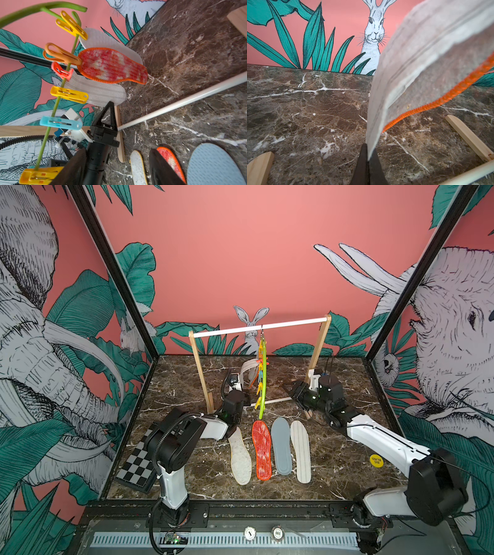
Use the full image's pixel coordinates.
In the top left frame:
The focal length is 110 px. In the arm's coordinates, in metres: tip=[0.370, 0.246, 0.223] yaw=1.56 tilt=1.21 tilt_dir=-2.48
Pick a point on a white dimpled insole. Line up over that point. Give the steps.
White dimpled insole: pixel (105, 41)
Spot straight below the gripper: (211, 145)
Gap right in the image ≈ -0.082 m
Gap up in the image ≈ 0.204 m
Image right, in the arm's axes = (cos(yaw), sin(yaw)) = (cos(1.56), sin(1.56)) = (0.011, 1.000)
Image up, in the arm's axes = (-sin(yaw), cos(yaw)) = (-1.000, 0.011)
Move = gap right × image right + gap up × image up = -0.082 × (0.011, 1.000) + 0.204 × (-1.000, 0.011) = (-0.205, -0.080) m
Target = tip + move = (0.370, 0.246) + (-0.205, -0.080) = (0.165, 0.166) m
Distance to move = √((-0.205)² + (-0.080)²) = 0.220 m
Already lined up (within 0.02 m)? 0.220 ≥ 0.02, so no
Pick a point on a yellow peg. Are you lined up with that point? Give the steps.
Yellow peg: pixel (38, 175)
Spot straight below the gripper: (211, 145)
Gap right in the image ≈ -0.094 m
Gap up in the image ≈ -0.030 m
Image right, in the arm's axes = (cos(yaw), sin(yaw)) = (cos(1.56), sin(1.56)) = (0.011, 1.000)
Image up, in the arm's axes = (-sin(yaw), cos(yaw)) = (-1.000, 0.011)
Move = gap right × image right + gap up × image up = -0.094 × (0.011, 1.000) + (-0.030) × (-1.000, 0.011) = (0.029, -0.094) m
Target = tip + move = (0.370, 0.246) + (0.029, -0.094) = (0.399, 0.152) m
Distance to move = √(0.029² + (-0.094)²) = 0.098 m
Lined up (within 0.02 m)? 0.098 ≥ 0.02, so no
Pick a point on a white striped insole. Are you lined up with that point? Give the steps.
White striped insole: pixel (97, 93)
Spot straight below the gripper: (211, 145)
Gap right in the image ≈ -0.155 m
Gap up in the image ≈ 0.111 m
Image right, in the arm's axes = (cos(yaw), sin(yaw)) = (cos(1.56), sin(1.56)) = (0.011, 1.000)
Image up, in the arm's axes = (-sin(yaw), cos(yaw)) = (-1.000, 0.011)
Move = gap right × image right + gap up × image up = -0.155 × (0.011, 1.000) + 0.111 × (-1.000, 0.011) = (-0.113, -0.154) m
Target = tip + move = (0.370, 0.246) + (-0.113, -0.154) = (0.257, 0.092) m
Distance to move = √((-0.113)² + (-0.154)²) = 0.191 m
Lined up (within 0.02 m)? 0.191 ≥ 0.02, so no
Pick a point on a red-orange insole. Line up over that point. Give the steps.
Red-orange insole: pixel (113, 67)
Spot straight below the gripper: (211, 145)
Gap right in the image ≈ -0.090 m
Gap up in the image ≈ 0.153 m
Image right, in the arm's axes = (cos(yaw), sin(yaw)) = (cos(1.56), sin(1.56)) = (0.011, 1.000)
Image up, in the arm's axes = (-sin(yaw), cos(yaw)) = (-1.000, 0.011)
Move = gap right × image right + gap up × image up = -0.090 × (0.011, 1.000) + 0.153 × (-1.000, 0.011) = (-0.154, -0.088) m
Target = tip + move = (0.370, 0.246) + (-0.154, -0.088) = (0.216, 0.158) m
Distance to move = √((-0.154)² + (-0.088)²) = 0.177 m
Already lined up (within 0.02 m)? 0.177 ≥ 0.02, so no
